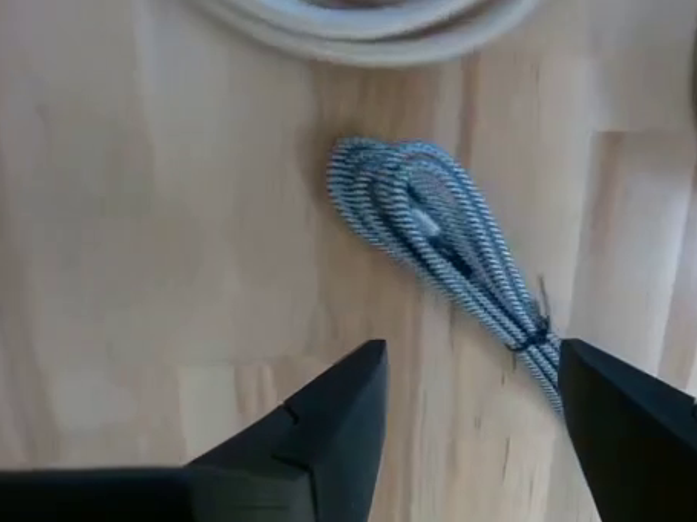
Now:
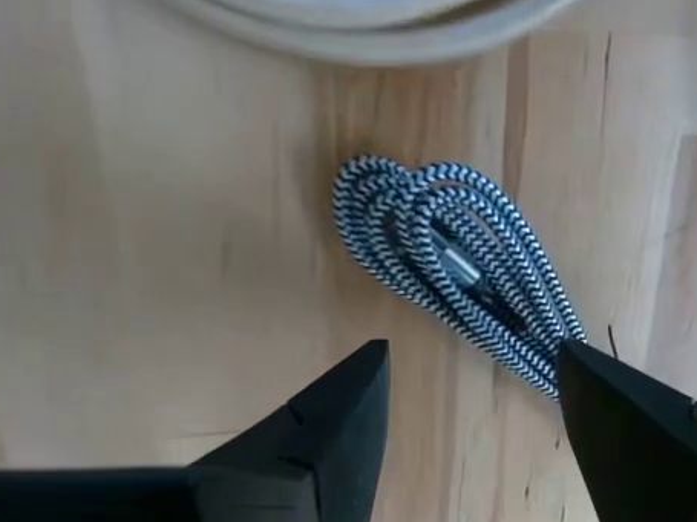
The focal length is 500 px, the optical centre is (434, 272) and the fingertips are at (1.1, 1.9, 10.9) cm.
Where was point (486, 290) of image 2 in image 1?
[443, 241]
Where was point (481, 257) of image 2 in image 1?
[440, 214]
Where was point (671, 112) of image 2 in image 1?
[584, 113]
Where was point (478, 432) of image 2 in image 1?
[438, 367]
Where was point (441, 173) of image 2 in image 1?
[412, 147]
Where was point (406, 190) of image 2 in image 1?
[385, 159]
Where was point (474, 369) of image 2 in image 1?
[434, 311]
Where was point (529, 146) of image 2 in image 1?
[478, 132]
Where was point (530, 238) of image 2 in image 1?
[479, 201]
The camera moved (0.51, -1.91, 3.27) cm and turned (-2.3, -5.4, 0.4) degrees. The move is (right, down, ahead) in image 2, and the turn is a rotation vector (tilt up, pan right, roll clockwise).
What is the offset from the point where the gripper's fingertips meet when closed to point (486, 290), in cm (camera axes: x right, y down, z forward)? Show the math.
In image 1: (443, 241)
Lens distortion: small
With the camera's turn undone = (443, 241) rotated by (2.3, 5.4, -0.4) degrees = (490, 220)
Disparity in y = 220 − 290 = -70 px
Pixels from centre = 220 − 272 = -52 px
Depth = (focal length × move down − pixels from centre × move ahead) ÷ disparity = (500 × (-1.91) − (-52) × 3.27) ÷ (-70) = (-955 − (-170.04)) ÷ (-70) = -784.96 ÷ (-70) = 11.2 cm
Right of the camera = (x − centre x) × depth ÷ focal length = (486 − 434) × 11.2 ÷ 500 = 1.2 cm
Down from the camera = (y − centre y) × depth ÷ focal length = (290 − 272) × 11.2 ÷ 500 = 0.4 cm
From the fingertips = (right, down, depth) − fingertips = (1.2, 0.4, 11.2) − (1.1, 1.9, 10.9) = (0.1, -1.5, 0.3) cm
Between the fingers? maybe
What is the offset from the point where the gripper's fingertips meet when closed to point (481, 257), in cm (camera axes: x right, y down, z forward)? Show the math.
In image 1: (440, 214)
Lens distortion: small
With the camera's turn undone = (440, 214) rotated by (2.3, 5.4, -0.4) degrees = (487, 193)
Disparity in y = 193 − 257 = -64 px
Pixels from centre = 193 − 272 = -79 px
Depth = (focal length × move down − pixels from centre × move ahead) ÷ disparity = (500 × (-1.91) − (-79) × 3.27) ÷ (-64) = (-955 − (-258.33)) ÷ (-64) = -696.67 ÷ (-64) = 10.9 cm
Right of the camera = (x − centre x) × depth ÷ focal length = (481 − 434) × 10.9 ÷ 500 = 1.0 cm
Down from the camera = (y − centre y) × depth ÷ focal length = (257 − 272) × 10.9 ÷ 500 = -0.3 cm
From the fingertips = (right, down, depth) − fingertips = (1.0, -0.3, 10.9) − (1.1, 1.9, 10.9) = (-0.1, -2.2, 0.0) cm
Between the fingers? no
